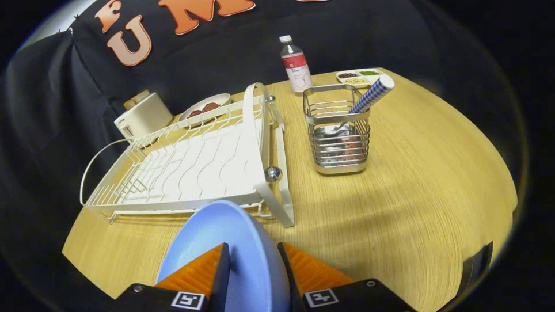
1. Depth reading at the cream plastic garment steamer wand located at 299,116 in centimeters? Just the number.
Not in frame
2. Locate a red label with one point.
296,64
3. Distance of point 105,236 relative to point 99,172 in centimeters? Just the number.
70.3
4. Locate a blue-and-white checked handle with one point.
372,95
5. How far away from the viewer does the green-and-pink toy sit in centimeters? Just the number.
No green-and-pink toy in view
